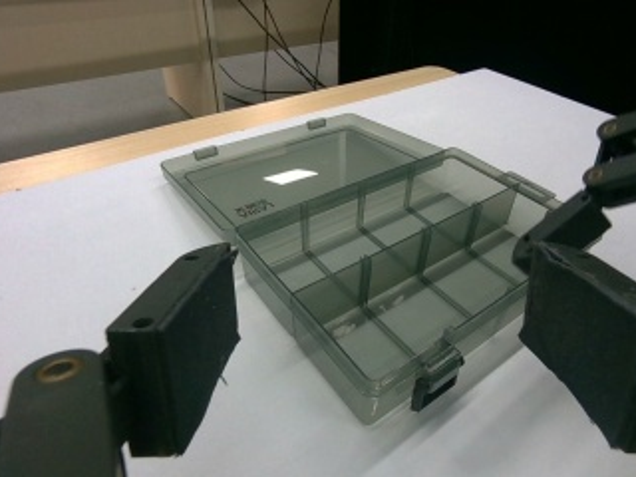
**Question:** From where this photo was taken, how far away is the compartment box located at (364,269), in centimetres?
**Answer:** About 24.2 cm

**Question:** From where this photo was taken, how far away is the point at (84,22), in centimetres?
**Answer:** About 136.2 cm

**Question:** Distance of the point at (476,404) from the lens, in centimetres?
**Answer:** About 21.5 cm

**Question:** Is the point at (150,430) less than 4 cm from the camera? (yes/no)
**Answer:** No

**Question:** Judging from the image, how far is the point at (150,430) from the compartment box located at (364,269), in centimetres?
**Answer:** About 17.9 cm

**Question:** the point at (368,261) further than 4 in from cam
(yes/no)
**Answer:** Yes

